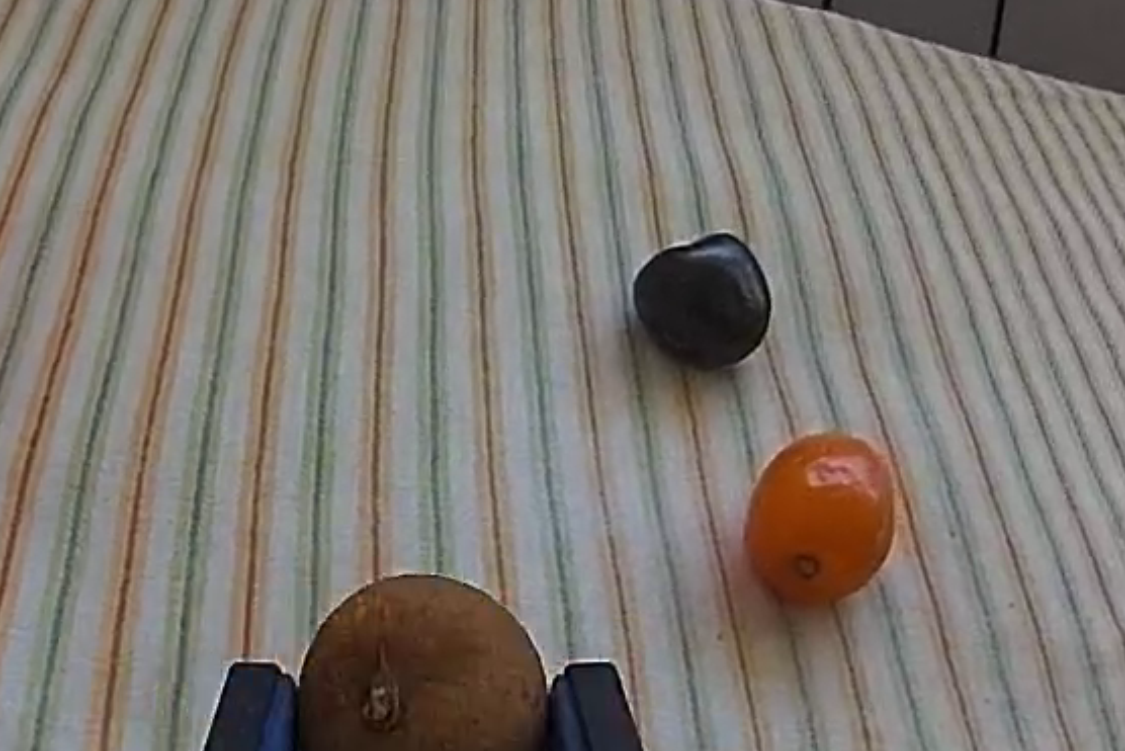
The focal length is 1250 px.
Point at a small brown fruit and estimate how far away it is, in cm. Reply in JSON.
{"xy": [421, 713], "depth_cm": 11.0}
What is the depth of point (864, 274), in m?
0.24
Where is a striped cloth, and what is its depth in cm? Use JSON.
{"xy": [245, 169], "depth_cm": 24.3}
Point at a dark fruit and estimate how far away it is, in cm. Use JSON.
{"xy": [701, 300], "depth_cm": 21.4}
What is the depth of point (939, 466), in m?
0.21
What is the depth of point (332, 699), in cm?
11.3
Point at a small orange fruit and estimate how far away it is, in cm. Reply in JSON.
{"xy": [822, 519], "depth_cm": 18.0}
